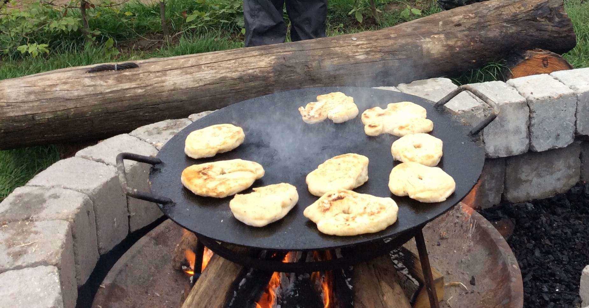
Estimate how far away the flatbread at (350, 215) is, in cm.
172.4
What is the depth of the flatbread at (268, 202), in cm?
177.0
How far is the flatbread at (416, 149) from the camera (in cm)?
206.4
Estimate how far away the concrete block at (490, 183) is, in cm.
364.5
